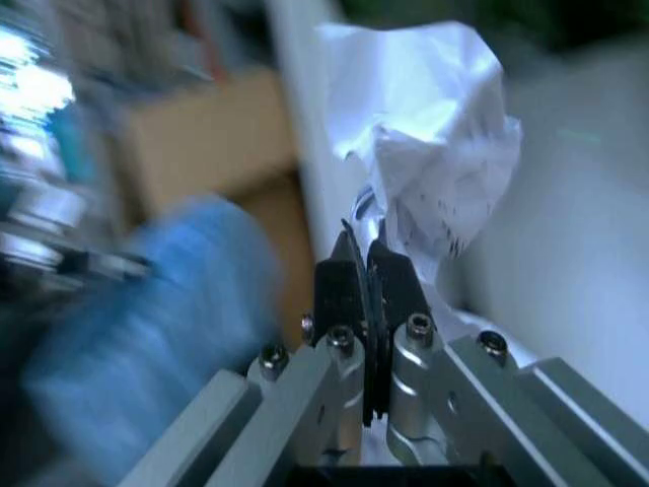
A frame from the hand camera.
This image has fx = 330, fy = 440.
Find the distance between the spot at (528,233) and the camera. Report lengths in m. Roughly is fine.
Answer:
about 0.37 meters
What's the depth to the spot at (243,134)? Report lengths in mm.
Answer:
about 666 millimeters
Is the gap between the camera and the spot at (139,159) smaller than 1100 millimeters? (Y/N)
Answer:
Y
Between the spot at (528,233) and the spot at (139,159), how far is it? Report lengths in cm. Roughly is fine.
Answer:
about 62 centimeters
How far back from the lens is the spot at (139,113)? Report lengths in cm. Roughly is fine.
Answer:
about 60 centimeters
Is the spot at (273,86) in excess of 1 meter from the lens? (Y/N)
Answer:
N
